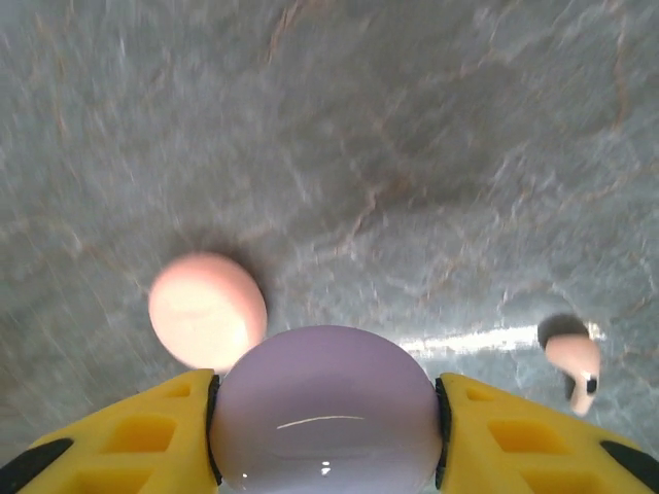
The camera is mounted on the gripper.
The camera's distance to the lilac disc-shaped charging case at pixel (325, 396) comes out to 6.9 cm.
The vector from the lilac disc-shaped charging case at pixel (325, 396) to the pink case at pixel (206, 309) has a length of 9.6 cm.
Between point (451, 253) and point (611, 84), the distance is 6.9 cm.
